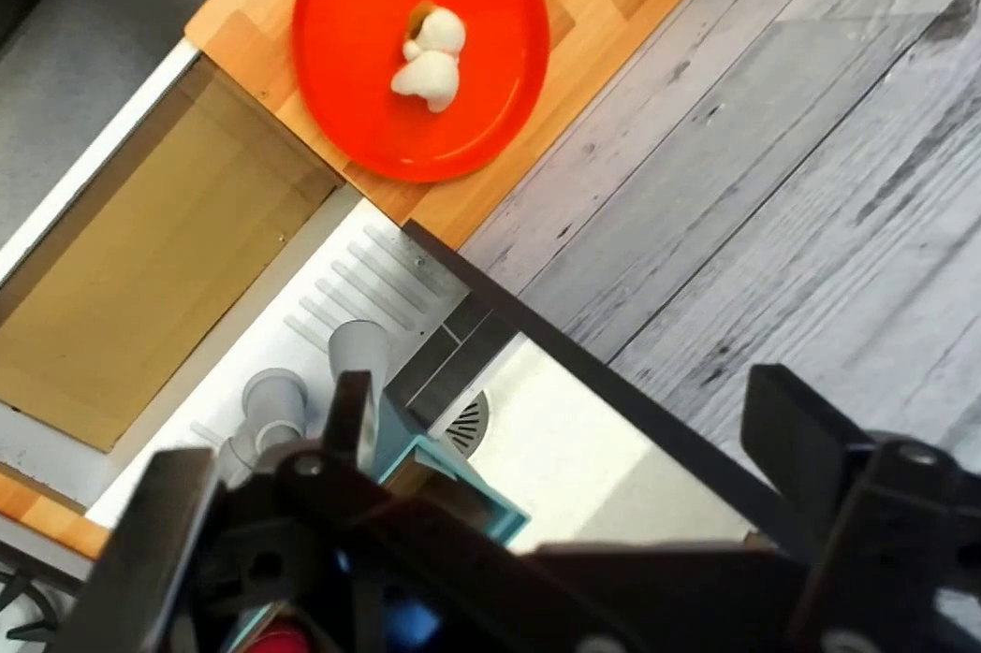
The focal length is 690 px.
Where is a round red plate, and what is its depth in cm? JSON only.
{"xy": [422, 146], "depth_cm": 48.0}
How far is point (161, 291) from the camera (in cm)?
56.3
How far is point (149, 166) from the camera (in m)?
0.53
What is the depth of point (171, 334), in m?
0.58
